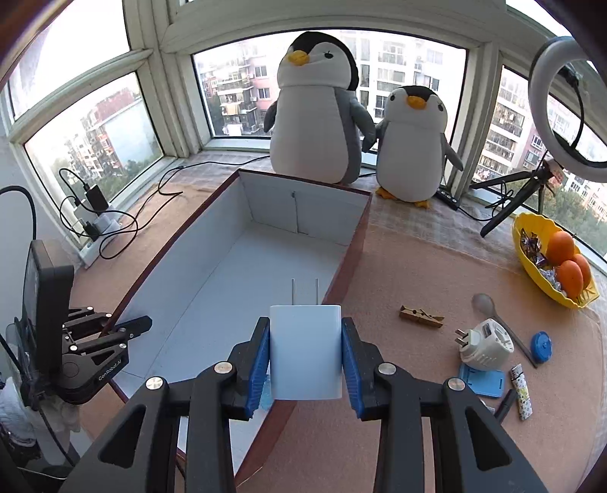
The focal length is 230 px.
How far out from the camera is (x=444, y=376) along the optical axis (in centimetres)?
21.3

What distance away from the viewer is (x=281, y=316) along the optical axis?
0.107 m

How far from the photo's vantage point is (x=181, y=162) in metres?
0.568

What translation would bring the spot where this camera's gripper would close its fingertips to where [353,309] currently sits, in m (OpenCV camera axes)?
(0.059, 0.020, 0.148)

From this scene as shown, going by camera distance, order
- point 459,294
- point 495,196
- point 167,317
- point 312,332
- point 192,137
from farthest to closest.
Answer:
point 192,137
point 495,196
point 459,294
point 167,317
point 312,332

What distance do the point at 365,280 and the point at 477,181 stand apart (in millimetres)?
357

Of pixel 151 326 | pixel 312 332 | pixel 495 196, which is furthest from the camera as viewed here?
pixel 495 196

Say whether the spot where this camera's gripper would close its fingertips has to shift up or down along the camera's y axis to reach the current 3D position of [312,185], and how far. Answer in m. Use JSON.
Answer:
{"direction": "up", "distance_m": 0.132}

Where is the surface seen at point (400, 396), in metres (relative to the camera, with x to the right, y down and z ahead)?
(0.030, 0.042, 0.061)

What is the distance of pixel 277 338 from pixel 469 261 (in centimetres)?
34.3

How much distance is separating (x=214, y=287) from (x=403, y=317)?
251 millimetres

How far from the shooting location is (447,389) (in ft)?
0.197

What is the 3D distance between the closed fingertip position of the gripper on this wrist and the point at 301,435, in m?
0.154

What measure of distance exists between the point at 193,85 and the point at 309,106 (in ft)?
1.322

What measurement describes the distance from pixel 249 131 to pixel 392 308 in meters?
0.569

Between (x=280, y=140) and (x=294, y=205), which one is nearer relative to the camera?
(x=294, y=205)

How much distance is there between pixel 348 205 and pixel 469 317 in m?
0.223

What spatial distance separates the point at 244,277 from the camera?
315 mm

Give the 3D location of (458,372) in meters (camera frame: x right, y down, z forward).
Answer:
(0.184, 0.130, 0.212)

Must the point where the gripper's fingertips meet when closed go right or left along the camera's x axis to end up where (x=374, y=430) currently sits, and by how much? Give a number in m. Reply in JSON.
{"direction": "right", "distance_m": 0.072}

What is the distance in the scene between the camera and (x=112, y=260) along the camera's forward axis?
1.177 ft

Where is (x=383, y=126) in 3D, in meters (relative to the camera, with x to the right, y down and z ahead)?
(0.132, -0.230, 0.326)

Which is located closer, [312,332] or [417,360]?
[312,332]

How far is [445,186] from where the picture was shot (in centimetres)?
40.6

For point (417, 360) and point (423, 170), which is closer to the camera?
point (417, 360)

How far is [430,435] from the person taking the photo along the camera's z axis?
0.569 ft

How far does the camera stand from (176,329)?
270 millimetres
